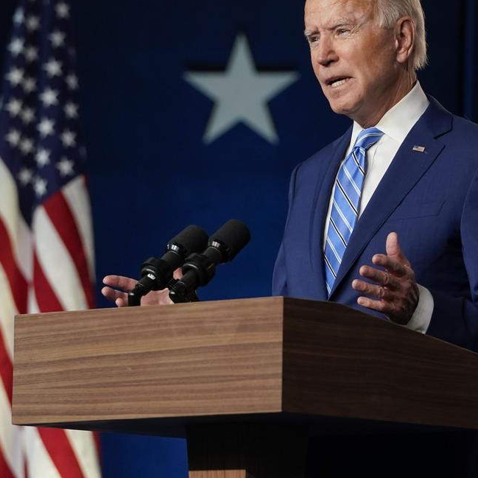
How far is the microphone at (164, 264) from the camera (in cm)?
541.7
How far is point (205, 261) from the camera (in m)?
5.435
